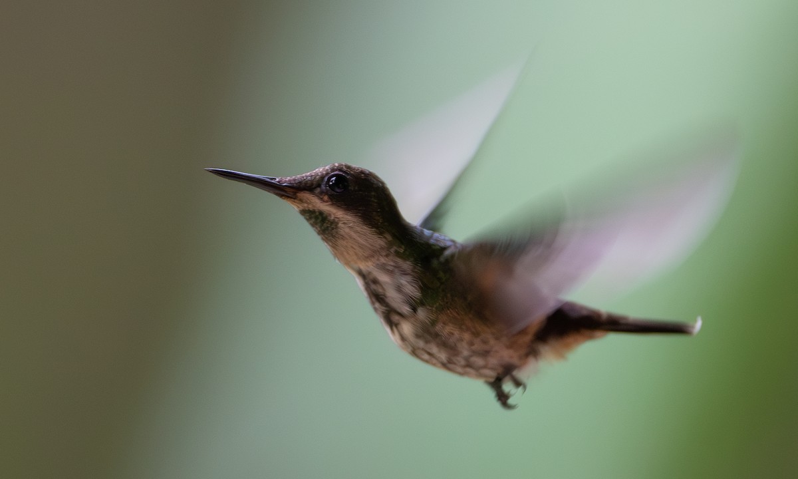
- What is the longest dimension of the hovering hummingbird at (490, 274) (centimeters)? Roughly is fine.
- approximately 8 centimetres
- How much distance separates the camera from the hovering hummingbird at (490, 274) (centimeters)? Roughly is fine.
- approximately 14 centimetres
